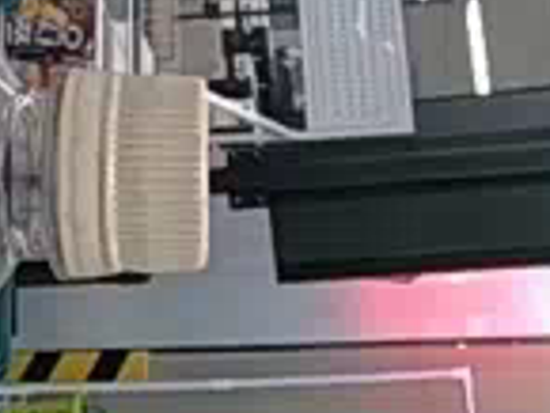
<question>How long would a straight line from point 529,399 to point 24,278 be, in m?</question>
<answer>1.272 metres</answer>
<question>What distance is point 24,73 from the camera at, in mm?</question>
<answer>1573 millimetres</answer>
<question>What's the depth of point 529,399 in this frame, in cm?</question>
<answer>217.6 centimetres</answer>
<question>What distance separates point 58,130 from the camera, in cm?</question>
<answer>12.6 centimetres</answer>
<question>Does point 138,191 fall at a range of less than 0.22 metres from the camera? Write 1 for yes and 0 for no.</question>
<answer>1</answer>
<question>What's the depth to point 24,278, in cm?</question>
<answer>180.0 centimetres</answer>
